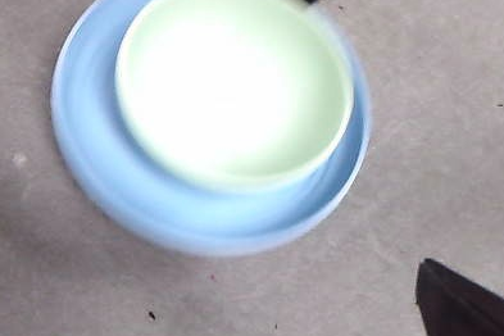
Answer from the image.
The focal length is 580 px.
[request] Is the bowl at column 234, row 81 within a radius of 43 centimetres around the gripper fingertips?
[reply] Yes.
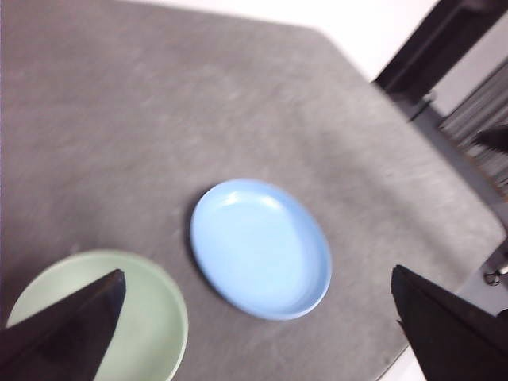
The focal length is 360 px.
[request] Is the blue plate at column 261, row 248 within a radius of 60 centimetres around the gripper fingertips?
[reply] Yes.
